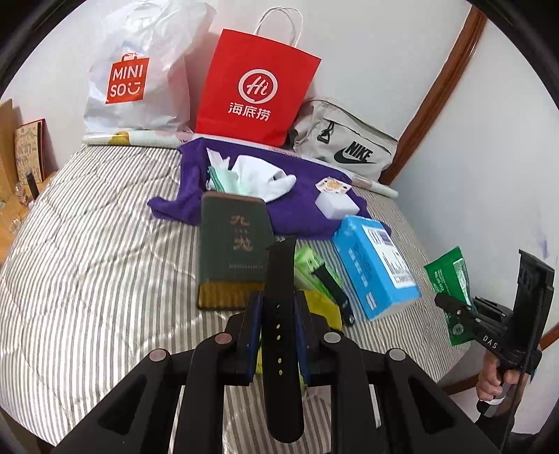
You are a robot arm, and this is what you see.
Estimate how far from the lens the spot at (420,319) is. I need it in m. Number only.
0.315
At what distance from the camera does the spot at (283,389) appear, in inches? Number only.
2.8
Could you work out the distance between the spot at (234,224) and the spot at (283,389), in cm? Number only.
16.7
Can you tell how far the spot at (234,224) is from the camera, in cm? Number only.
21.4
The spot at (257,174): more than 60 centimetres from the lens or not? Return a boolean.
false
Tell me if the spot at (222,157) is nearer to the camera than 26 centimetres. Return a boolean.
false
